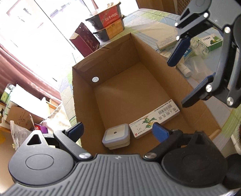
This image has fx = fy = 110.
Please give distance of the small square grey gadget @ (116, 136) from the long flat carton @ (155, 119).
a) 10 centimetres b) 5 centimetres c) 42 centimetres d) 20 centimetres
a

Which one is more in the foreground, the small square grey gadget @ (116, 136) or the cardboard box @ (84, 96)?
a) the small square grey gadget b) the cardboard box
a

I'm trying to figure out if the long flat carton @ (155, 119) or the point at (71, 64) is closer to the camera. Which?
a) the long flat carton @ (155, 119) b) the point at (71, 64)
a

In this picture, how far from the camera is the point at (155, 115)?
a) 14 centimetres b) 8 centimetres c) 25 centimetres
c

How far does the camera sit from the point at (177, 10)?
a) 73 centimetres b) 40 centimetres c) 132 centimetres d) 22 centimetres
a

How far do you reckon the cardboard box @ (84, 96) is from the point at (84, 55)?
a) 31 centimetres b) 15 centimetres
a

Depth check: which is nearer the camera, the point at (84, 55) or the point at (89, 7)?
a) the point at (84, 55) b) the point at (89, 7)
a

Pick the nearer of the point at (95, 4) and the point at (145, 21).
a) the point at (145, 21) b) the point at (95, 4)
a

